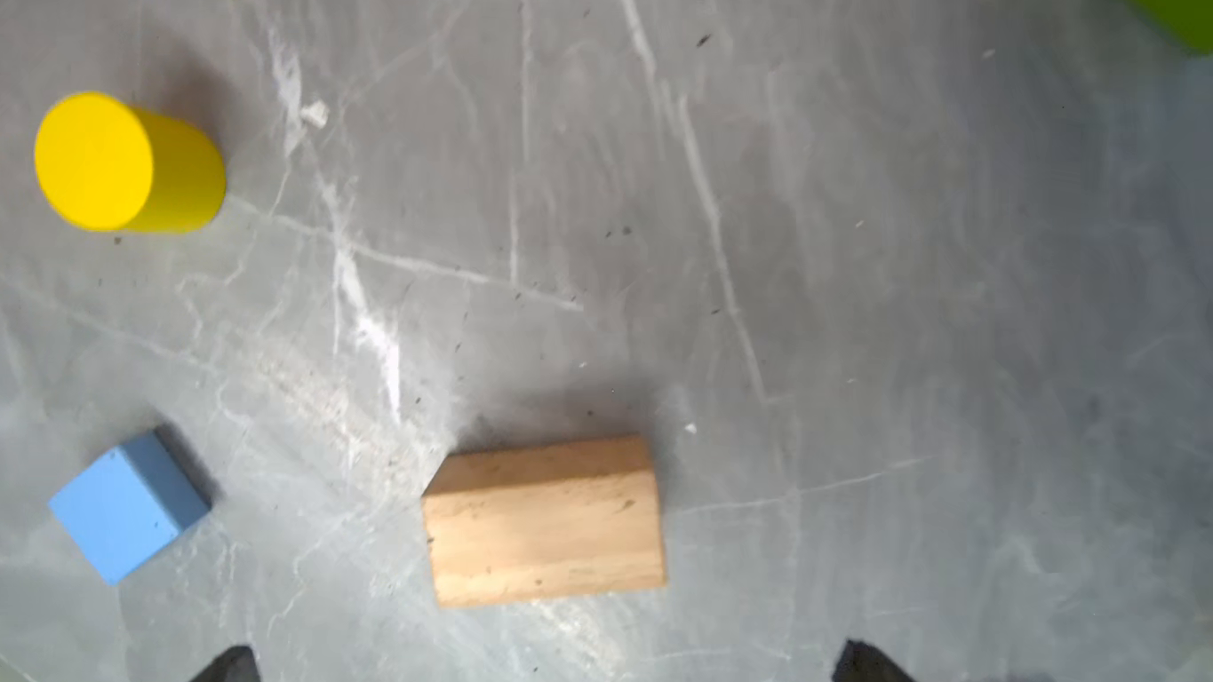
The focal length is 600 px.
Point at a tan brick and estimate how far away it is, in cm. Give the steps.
Location: (543, 522)
Endpoints: (427, 534), (661, 509)
Size in pixels = √((661 - 427)² + (534 - 509)²) = 235 px
Physical size ≈ 5.9 cm
Depth = focal length · physical size / size in pixels = 600 · 5.9 / 235 = 15.1 cm
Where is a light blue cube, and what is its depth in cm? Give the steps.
Location: (127, 506)
Endpoints: (100, 456), (167, 545)
Size in pixels = √((167 - 100)² + (545 - 456)²) = 111 px
Physical size ≈ 3.0 cm
Depth = focal length · physical size / size in pixels = 600 · 3.0 / 111 = 16.2 cm
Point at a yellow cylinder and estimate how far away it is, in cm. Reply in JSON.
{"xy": [123, 160], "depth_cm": 14.4}
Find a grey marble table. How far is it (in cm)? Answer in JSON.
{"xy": [823, 282], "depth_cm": 16.8}
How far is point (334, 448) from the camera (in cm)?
18.2
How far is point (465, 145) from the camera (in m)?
0.169
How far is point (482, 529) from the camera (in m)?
0.152
